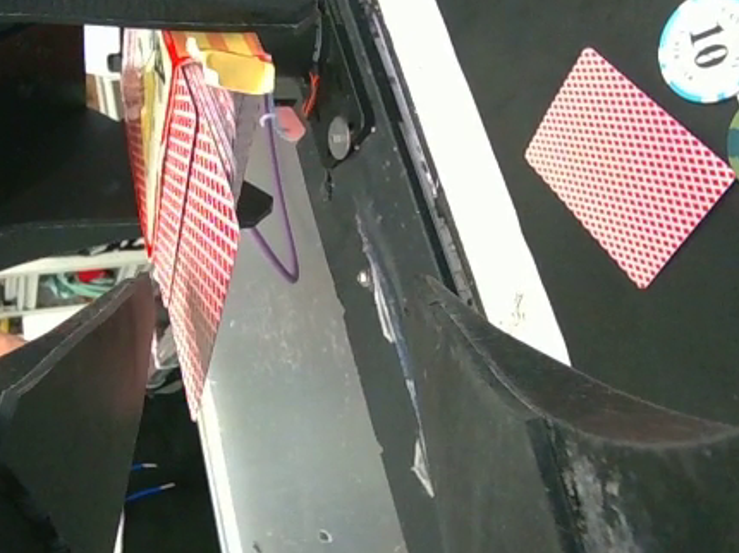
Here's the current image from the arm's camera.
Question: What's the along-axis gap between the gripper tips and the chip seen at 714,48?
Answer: 11.4 centimeters

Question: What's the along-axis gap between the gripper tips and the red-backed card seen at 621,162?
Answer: 11.1 centimeters

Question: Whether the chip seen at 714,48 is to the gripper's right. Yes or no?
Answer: yes

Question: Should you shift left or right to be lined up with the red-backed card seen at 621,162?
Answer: right

